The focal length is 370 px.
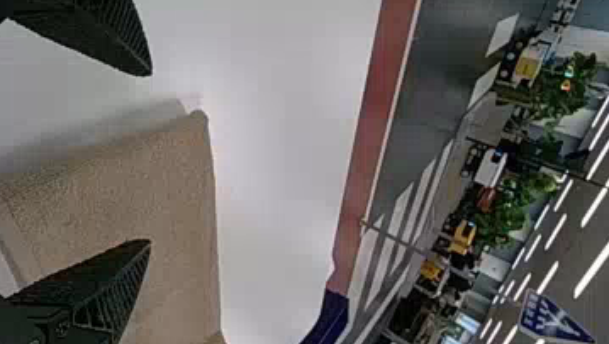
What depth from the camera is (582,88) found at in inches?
305.14

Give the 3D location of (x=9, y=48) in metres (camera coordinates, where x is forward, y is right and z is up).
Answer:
(0.204, -0.173, 0.072)

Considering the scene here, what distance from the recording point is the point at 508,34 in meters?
6.49

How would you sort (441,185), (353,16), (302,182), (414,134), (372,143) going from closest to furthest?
(353,16) → (302,182) → (372,143) → (414,134) → (441,185)

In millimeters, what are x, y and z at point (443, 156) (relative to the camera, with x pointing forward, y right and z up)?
(5895, 2202, 248)

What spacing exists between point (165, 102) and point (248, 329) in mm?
461

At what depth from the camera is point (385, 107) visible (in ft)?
10.13

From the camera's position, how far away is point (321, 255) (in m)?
0.78

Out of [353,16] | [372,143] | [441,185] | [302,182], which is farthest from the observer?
[441,185]

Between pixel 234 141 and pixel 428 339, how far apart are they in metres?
9.36

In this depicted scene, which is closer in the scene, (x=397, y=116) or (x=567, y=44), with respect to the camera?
(x=397, y=116)

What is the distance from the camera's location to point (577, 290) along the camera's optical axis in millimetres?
5840

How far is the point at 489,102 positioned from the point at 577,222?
117.06 inches

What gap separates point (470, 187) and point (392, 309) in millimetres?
3896

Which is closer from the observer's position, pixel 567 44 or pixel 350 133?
pixel 350 133

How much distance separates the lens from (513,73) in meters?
7.36

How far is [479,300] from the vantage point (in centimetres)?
954.1

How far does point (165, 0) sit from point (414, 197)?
5.27 m

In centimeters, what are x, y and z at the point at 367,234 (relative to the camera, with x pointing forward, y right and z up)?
(402.7, 67.4, -67.5)

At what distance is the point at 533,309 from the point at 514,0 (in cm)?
512.7

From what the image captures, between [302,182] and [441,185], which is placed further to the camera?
[441,185]

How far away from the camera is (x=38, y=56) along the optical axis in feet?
0.71

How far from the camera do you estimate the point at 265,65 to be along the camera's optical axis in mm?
393
